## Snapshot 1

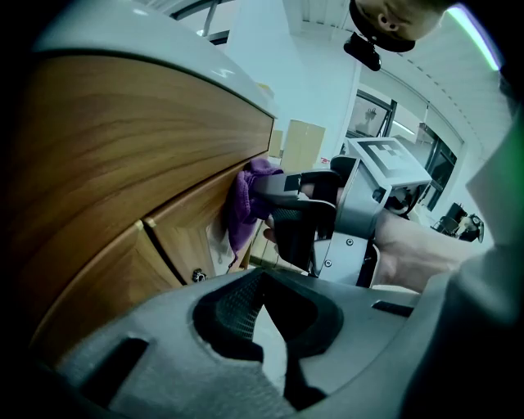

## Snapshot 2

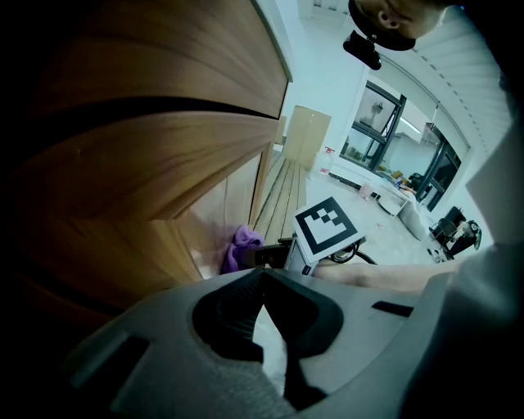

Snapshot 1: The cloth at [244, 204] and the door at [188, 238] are 7.1 cm apart.
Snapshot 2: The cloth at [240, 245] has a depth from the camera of 20.8 cm.
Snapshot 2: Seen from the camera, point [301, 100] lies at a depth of 159.3 cm.
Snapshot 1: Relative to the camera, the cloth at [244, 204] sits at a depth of 14.5 cm.
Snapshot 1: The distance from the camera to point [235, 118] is 10.6 cm.
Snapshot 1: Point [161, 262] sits 6.7 cm from the camera.
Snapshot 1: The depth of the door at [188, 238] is 9.5 cm.
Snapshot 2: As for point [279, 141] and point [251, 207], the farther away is point [279, 141].
